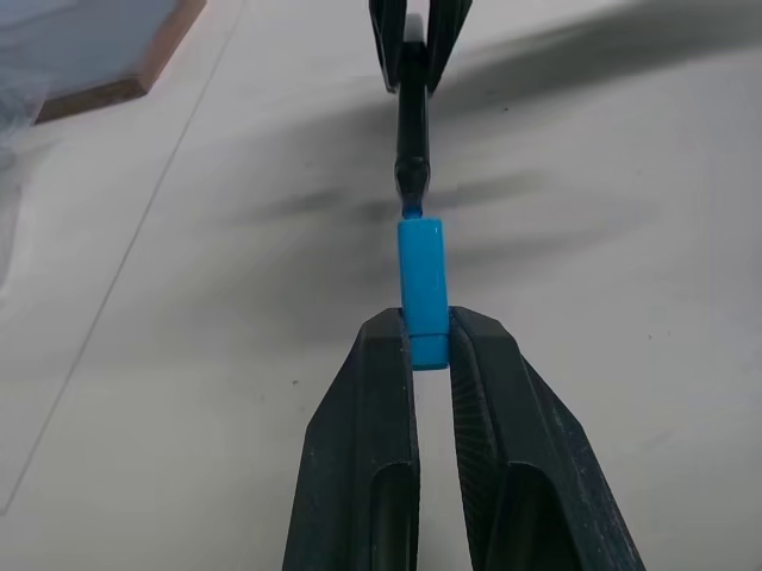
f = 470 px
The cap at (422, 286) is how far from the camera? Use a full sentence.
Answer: The z-distance from the camera to the cap at (422, 286) is 4.0 inches.
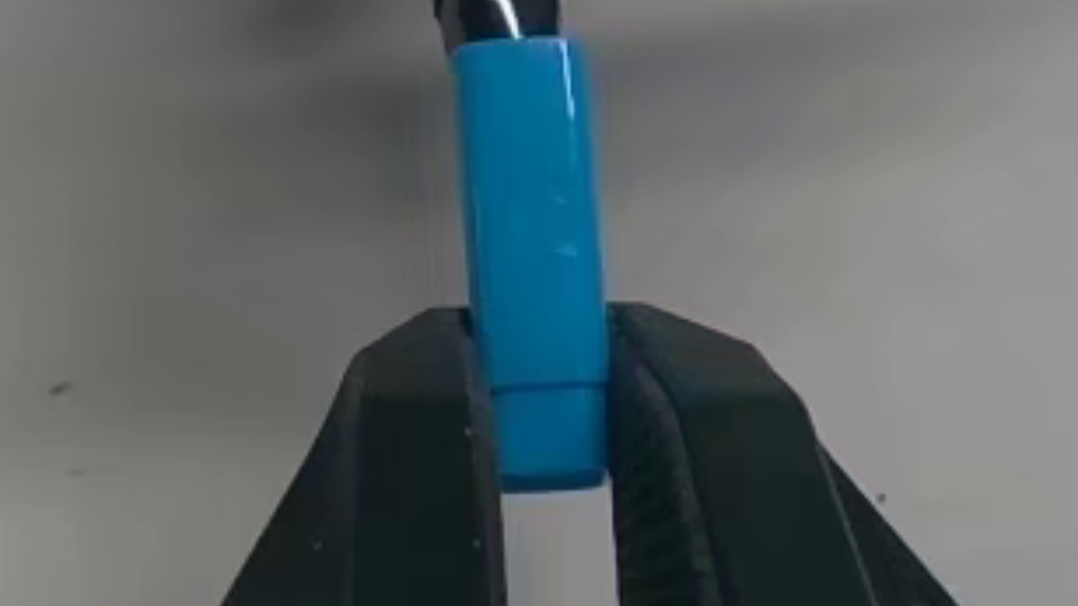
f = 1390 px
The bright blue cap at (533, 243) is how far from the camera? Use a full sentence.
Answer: The z-distance from the camera to the bright blue cap at (533, 243) is 3.9 inches.
